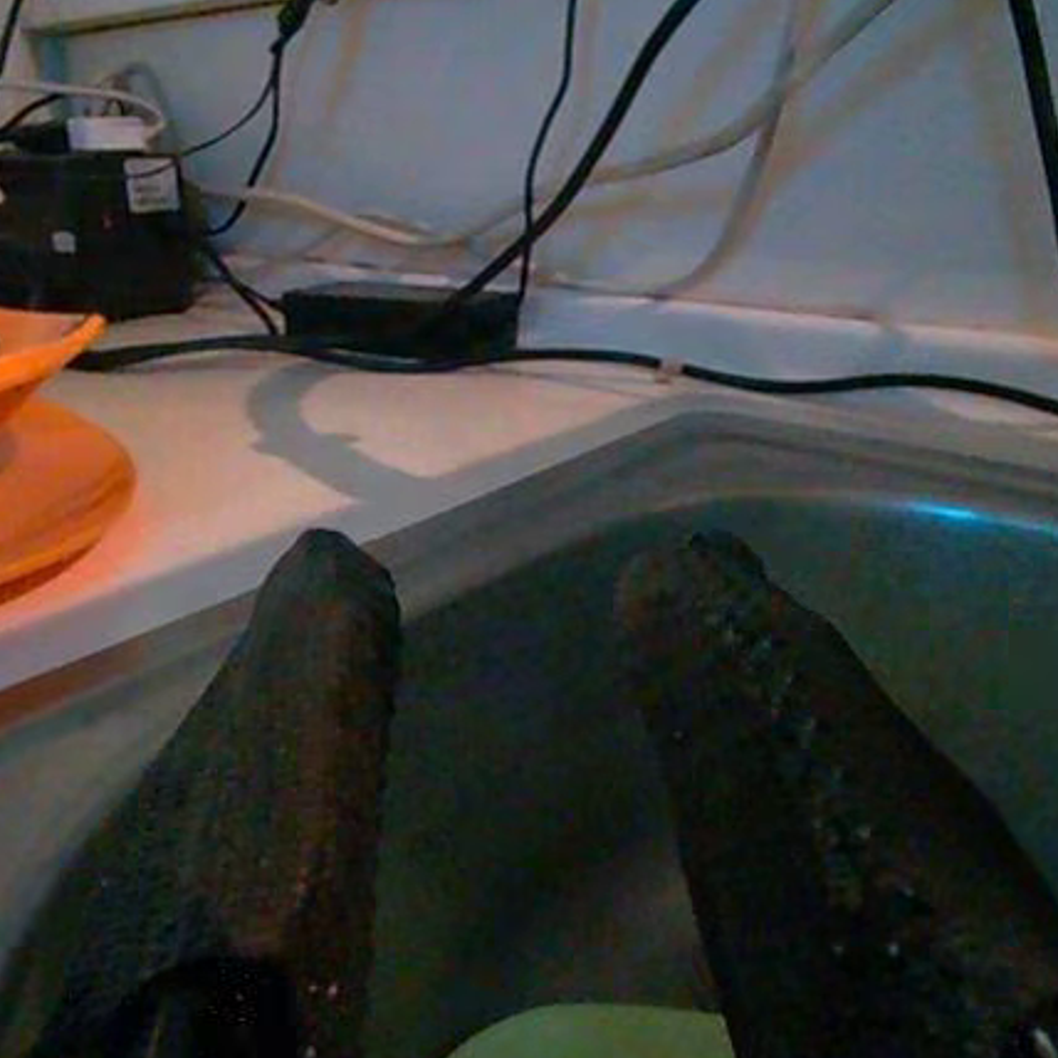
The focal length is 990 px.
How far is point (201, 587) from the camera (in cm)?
27.2
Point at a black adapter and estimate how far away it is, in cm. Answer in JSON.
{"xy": [364, 315], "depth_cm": 53.4}
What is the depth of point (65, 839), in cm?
18.0
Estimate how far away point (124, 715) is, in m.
0.212
